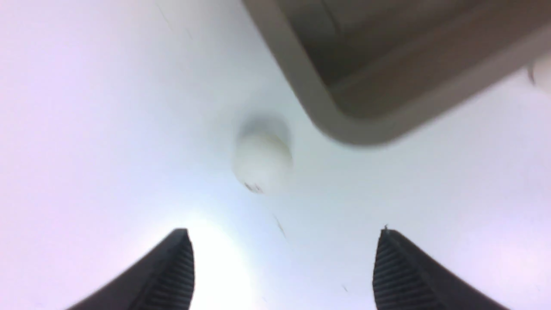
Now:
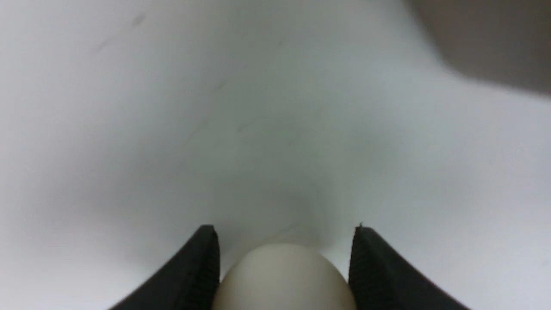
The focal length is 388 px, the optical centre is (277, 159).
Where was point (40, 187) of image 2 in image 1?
[126, 140]
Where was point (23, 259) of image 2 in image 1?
[118, 172]
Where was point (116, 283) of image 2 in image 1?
[159, 184]
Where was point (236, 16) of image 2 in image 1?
[213, 62]
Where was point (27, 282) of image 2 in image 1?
[120, 183]
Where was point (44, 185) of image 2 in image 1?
[128, 139]
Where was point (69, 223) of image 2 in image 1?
[138, 156]
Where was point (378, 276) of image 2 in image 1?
on the gripper
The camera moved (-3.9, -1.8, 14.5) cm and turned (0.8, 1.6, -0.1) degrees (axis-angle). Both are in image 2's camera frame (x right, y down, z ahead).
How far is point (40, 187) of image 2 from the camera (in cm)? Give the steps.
Match in image 1: (126, 140)
Lens distortion: small
Without the rotation = (126, 140) rotated by (-0.8, -1.6, 0.1) degrees = (114, 145)
Disparity in x = 114 − 40 = 74 px
Pixels from centre = 114 − 277 = -163 px
Depth = (focal length × move right − pixels from centre × move ahead) / disparity = (388 × (-3.9) − (-163) × 14.5) / 74 = (-1513.2 − (-2363.5)) / 74 = 850.3 / 74 = 11.5 cm
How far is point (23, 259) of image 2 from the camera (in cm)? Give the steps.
Match in image 1: (118, 172)
Lens distortion: small
Without the rotation = (118, 172) rotated by (-0.8, -1.6, 0.1) degrees = (105, 177)
Disparity in x = 105 − 23 = 82 px
Pixels from centre = 105 − 277 = -172 px
Depth = (focal length × move right − pixels from centre × move ahead) / disparity = (388 × (-3.9) − (-172) × 14.5) / 82 = (-1513.2 − (-2494)) / 82 = 980.8 / 82 = 12.0 cm
